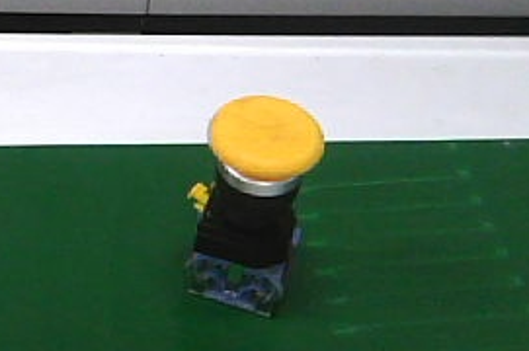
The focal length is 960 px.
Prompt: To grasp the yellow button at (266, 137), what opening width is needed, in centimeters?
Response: ~3.7 centimeters

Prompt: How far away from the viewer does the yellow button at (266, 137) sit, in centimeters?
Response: ~31.4 centimeters

